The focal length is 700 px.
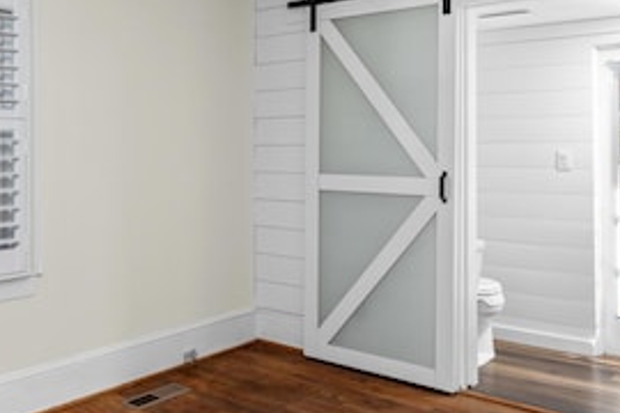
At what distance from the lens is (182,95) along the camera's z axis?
4.36 m

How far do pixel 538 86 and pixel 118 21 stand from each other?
2969 mm

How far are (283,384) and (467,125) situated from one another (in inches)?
71.9

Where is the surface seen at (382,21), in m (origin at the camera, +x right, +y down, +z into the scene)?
(0.41, -1.11, 4.38)

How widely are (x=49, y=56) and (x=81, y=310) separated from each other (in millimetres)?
1376

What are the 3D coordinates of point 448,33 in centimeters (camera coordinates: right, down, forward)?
(74, -97, 412)

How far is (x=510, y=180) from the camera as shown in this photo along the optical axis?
5388mm

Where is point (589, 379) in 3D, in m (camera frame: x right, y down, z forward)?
(1.63, 1.04, 4.55)

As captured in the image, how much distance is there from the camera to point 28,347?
3.41 m

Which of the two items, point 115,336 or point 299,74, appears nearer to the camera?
point 115,336

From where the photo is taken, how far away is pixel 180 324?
439 cm

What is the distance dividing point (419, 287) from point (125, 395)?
1808 millimetres

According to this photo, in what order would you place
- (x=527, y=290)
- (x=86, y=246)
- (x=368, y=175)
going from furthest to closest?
(x=527, y=290)
(x=368, y=175)
(x=86, y=246)

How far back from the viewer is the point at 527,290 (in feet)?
17.5

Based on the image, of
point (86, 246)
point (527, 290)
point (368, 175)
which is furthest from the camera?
point (527, 290)

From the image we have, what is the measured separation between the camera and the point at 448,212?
4.16m

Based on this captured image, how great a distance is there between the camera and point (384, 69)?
4380 mm

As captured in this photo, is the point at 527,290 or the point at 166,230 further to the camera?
the point at 527,290

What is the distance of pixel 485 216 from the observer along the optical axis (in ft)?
18.1

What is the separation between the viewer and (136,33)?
4.01m

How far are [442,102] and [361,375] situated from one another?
1.71 meters

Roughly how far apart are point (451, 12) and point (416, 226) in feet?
3.99

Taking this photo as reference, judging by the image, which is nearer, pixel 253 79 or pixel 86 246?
pixel 86 246
